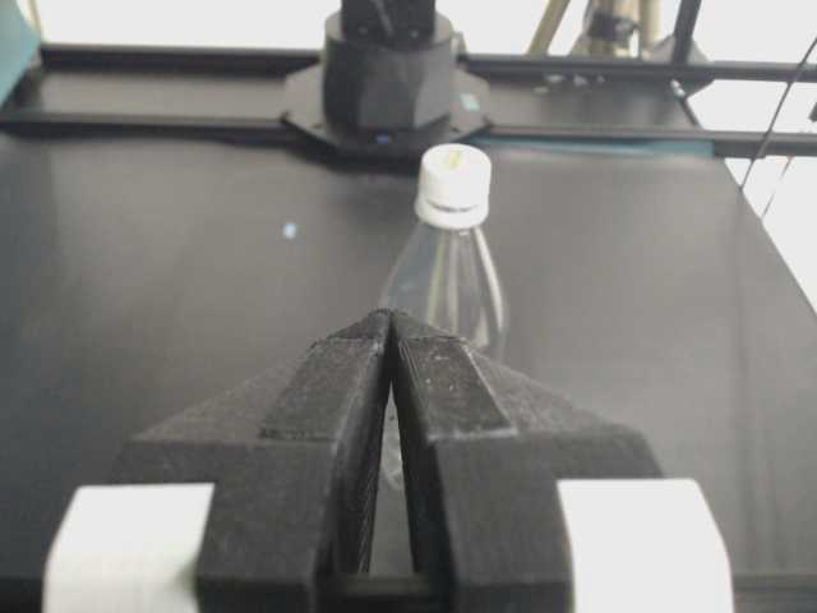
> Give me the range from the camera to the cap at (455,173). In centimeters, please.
around 32.4 cm
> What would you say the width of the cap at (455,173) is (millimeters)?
around 29 mm
